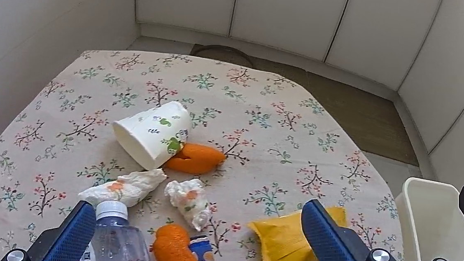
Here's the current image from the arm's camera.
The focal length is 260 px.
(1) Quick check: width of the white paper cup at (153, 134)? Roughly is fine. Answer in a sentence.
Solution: To grasp the white paper cup at (153, 134), the gripper must open about 85mm.
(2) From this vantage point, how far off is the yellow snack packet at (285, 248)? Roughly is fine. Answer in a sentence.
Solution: From the viewpoint of this photo, the yellow snack packet at (285, 248) is 227mm away.
